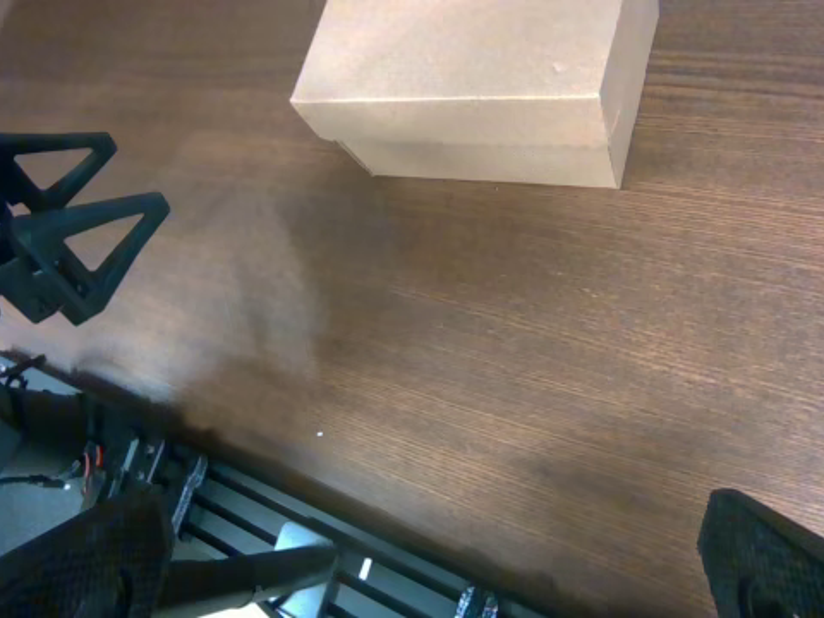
forward distance from fingertips along the gripper's pointing direction to the box at (460, 88) (mm): 252
in-plane offset from the tool axis to the box at (460, 88) (mm; positive means right and down): 11, -54
